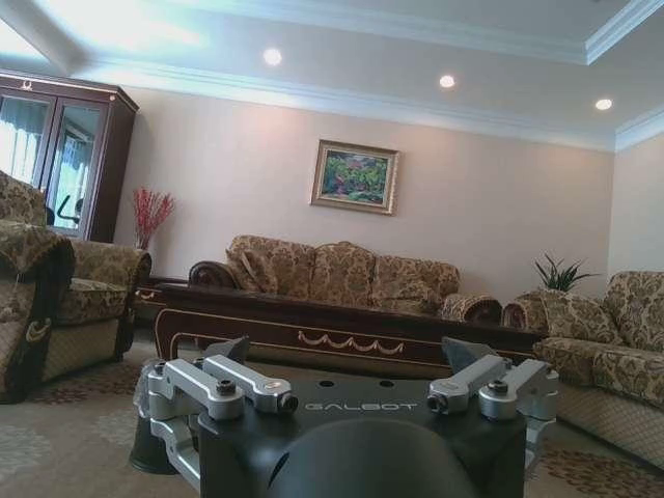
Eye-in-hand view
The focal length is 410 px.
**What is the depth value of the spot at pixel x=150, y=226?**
369.3 centimetres

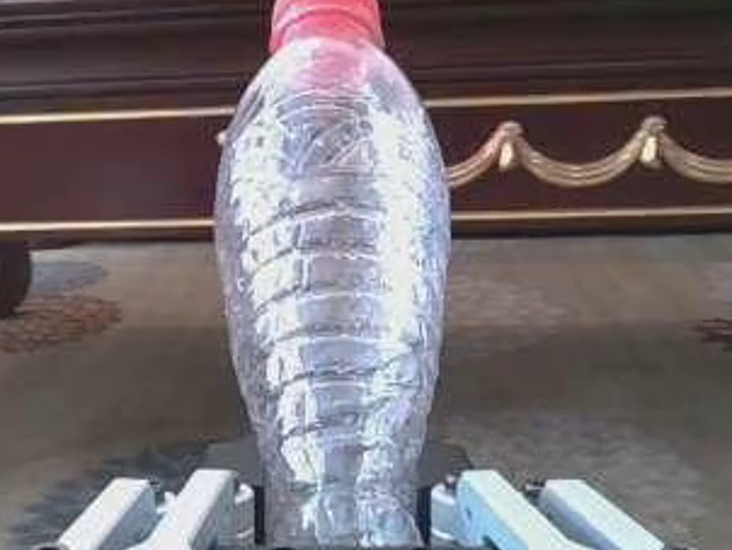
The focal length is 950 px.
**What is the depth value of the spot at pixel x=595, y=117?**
74.3 centimetres

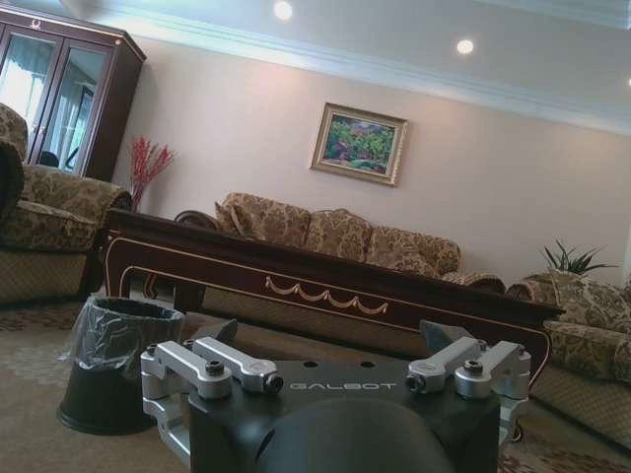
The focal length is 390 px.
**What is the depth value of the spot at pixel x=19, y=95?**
328.3 centimetres

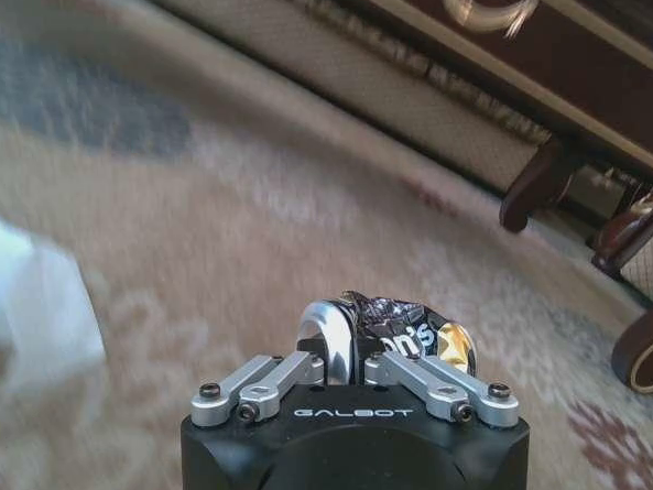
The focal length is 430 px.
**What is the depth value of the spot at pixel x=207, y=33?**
165.2 centimetres

